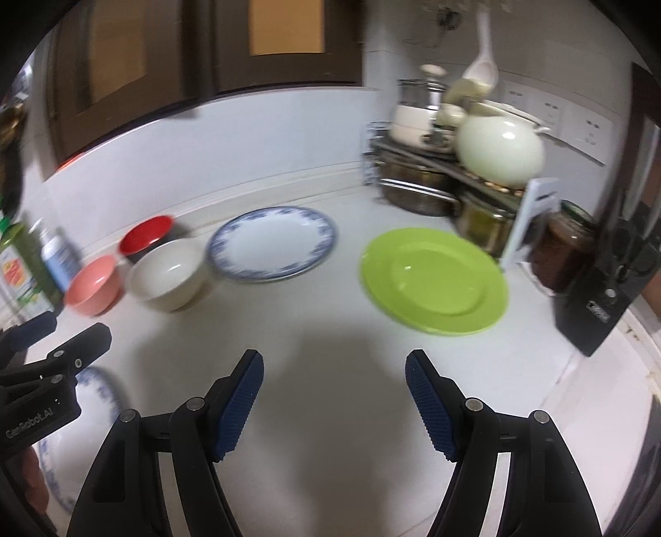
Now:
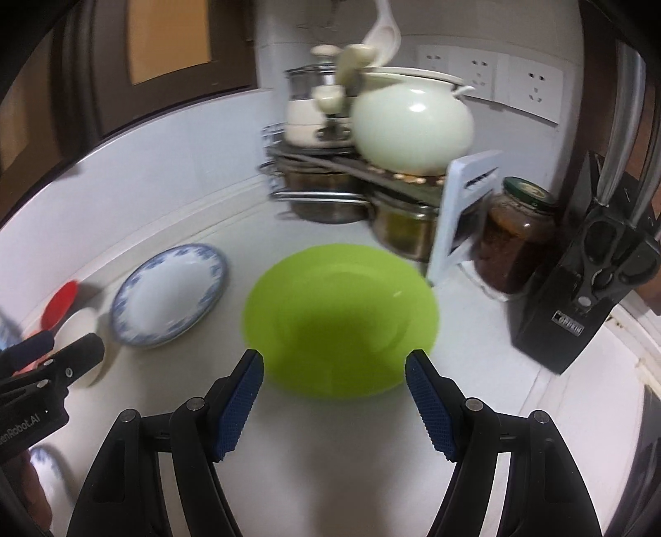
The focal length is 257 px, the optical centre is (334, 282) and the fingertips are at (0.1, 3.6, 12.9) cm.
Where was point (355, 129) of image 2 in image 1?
[460, 142]
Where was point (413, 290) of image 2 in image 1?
[489, 274]
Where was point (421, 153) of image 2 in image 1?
[507, 170]
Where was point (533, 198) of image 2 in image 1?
[581, 218]
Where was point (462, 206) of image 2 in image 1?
[533, 213]
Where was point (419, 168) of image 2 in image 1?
[504, 181]
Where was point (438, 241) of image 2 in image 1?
[513, 237]
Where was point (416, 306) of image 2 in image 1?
[491, 286]
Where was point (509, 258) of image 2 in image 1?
[558, 262]
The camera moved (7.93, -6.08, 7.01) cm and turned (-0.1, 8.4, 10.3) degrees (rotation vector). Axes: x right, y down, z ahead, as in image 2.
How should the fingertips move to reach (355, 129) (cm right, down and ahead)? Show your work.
Same point in image 1: (460, 142)
Lens distortion: too large to triangulate
Depth ≈ 26.8 cm
Right of the camera ≈ 2.6 cm
Down from the camera ≈ -18.4 cm
From the fingertips = (right, down, depth) − fingertips = (2.6, -18.4, 26.8) − (0.1, 3.6, 12.9) = (2.5, -22.0, 13.9) cm
Between the fingers? no
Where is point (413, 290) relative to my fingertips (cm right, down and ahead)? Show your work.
Same point in image 1: (489, 274)
Lens distortion: too large to triangulate
Depth ≈ 28.4 cm
Right of the camera ≈ 9.1 cm
Down from the camera ≈ 1.0 cm
From the fingertips = (right, down, depth) − fingertips = (9.1, 1.0, 28.4) − (0.1, 3.6, 12.9) = (9.0, -2.6, 15.5) cm
Between the fingers? no
